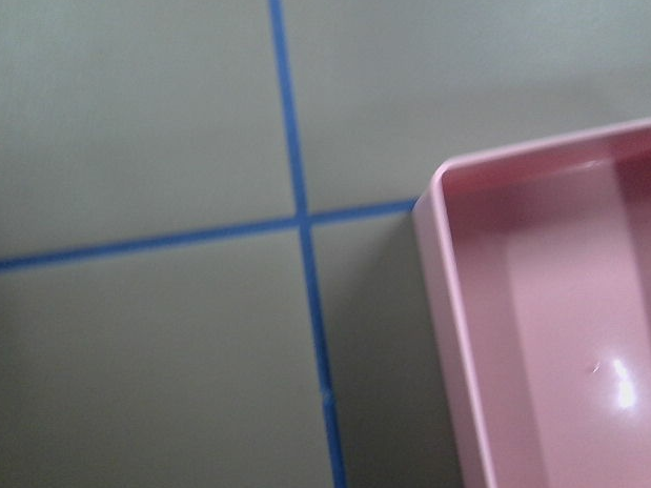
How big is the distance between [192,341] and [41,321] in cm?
11.8

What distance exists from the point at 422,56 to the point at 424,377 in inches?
10.04

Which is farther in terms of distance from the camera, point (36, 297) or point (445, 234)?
point (36, 297)

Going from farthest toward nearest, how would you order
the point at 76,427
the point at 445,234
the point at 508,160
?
the point at 76,427 > the point at 508,160 > the point at 445,234

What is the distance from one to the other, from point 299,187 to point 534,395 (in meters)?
0.246

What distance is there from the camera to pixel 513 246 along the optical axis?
0.386 meters

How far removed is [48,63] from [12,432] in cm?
28.9

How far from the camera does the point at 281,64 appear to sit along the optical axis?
0.390m

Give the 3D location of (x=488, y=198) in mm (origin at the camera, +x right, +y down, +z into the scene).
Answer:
(129, -36, 387)

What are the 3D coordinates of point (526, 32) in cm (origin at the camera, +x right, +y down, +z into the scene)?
(16.2, -17.1, 39.5)

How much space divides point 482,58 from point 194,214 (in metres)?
0.261

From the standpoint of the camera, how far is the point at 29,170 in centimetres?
38.2

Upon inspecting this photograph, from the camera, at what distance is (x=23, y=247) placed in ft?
1.245

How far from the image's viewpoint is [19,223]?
0.380 m

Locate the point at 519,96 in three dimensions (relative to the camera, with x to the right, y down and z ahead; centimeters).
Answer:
(15.5, -11.9, 39.4)

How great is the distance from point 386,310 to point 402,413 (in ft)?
0.267

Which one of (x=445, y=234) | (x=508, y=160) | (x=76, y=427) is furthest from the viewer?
(x=76, y=427)

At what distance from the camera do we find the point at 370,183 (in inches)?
15.30

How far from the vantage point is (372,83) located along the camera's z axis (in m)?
0.392

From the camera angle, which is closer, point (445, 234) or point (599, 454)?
point (445, 234)

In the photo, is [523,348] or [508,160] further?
[523,348]

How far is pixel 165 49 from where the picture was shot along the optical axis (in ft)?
1.271

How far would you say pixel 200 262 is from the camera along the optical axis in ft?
1.256
